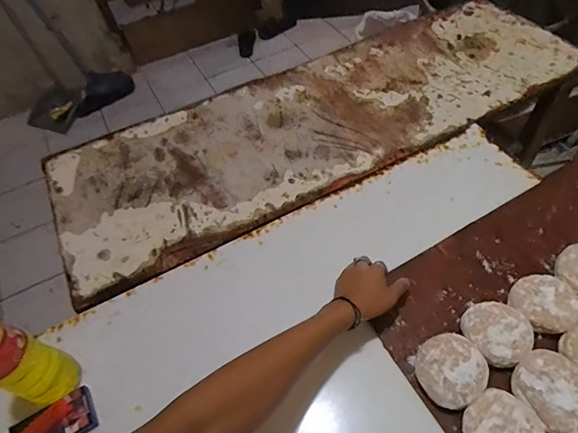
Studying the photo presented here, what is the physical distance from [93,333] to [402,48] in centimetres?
90.7

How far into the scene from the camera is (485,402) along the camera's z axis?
17.53 inches

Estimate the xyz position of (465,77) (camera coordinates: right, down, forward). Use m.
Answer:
(0.403, -0.316, 0.885)

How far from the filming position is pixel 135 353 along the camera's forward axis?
1.967ft

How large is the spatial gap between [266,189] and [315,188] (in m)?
0.09

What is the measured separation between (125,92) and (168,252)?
1.85 m

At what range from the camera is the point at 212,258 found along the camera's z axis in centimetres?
65.3

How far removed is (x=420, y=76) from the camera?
909mm

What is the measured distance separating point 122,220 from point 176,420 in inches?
19.23

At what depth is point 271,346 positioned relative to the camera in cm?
42.9

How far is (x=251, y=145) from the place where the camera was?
0.82m

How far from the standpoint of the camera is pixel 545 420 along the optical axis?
43.5 cm

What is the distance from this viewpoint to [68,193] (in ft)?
2.58

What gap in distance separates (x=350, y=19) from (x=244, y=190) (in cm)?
232.9

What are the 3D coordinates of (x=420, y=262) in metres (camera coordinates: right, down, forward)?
(0.208, 0.073, 0.609)

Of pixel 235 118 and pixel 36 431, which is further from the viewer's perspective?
pixel 235 118

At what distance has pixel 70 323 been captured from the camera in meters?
0.60

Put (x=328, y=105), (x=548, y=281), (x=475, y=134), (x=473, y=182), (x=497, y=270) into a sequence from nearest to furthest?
1. (x=548, y=281)
2. (x=497, y=270)
3. (x=473, y=182)
4. (x=475, y=134)
5. (x=328, y=105)

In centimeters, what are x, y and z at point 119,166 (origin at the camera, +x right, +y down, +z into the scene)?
(-34.5, -10.2, 83.4)

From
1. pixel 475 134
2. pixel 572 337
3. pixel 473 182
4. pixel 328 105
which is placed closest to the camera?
pixel 572 337

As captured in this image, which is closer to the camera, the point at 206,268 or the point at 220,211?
the point at 206,268

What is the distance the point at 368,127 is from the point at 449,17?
477mm

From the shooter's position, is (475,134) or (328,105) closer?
(475,134)
